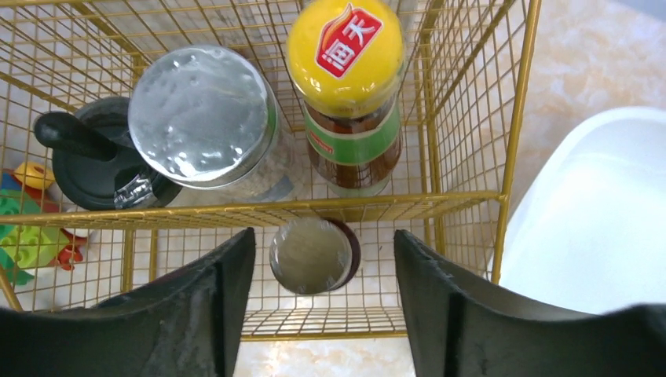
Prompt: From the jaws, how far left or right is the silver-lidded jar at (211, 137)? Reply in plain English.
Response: Roughly 0.044 m to the left for the silver-lidded jar at (211, 137).

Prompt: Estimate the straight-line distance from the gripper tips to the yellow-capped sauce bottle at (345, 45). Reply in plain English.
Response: I'd put it at 0.084 m.

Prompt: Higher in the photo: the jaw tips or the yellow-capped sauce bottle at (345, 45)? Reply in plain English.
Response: The yellow-capped sauce bottle at (345, 45) is higher in the photo.

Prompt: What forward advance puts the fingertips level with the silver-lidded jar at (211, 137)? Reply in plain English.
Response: Roughly 0.021 m ahead of the tips.

